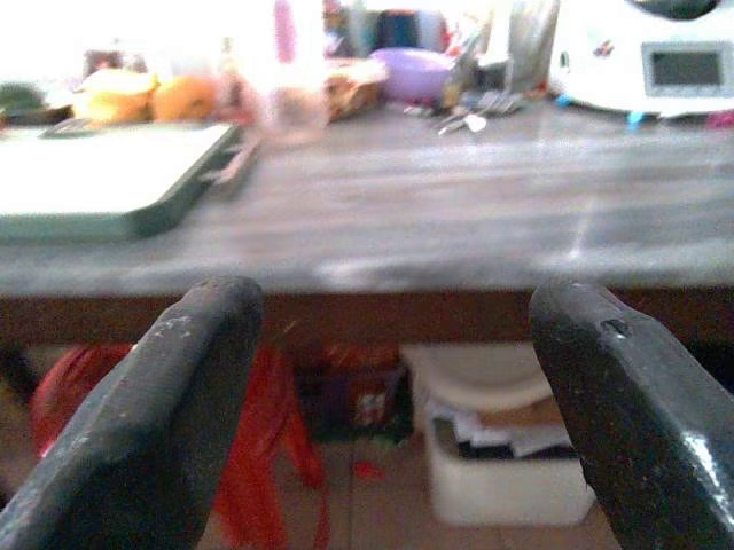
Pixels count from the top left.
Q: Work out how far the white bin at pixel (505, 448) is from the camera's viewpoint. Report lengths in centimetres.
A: ~75 centimetres
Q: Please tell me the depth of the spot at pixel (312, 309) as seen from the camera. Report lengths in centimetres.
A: ~31 centimetres
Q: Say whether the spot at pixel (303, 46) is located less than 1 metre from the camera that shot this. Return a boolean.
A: True
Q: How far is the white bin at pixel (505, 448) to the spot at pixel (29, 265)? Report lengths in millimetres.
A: ~693 millimetres
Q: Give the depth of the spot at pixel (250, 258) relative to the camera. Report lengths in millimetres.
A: ~297 millimetres
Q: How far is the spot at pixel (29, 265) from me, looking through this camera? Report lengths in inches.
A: ~12 inches
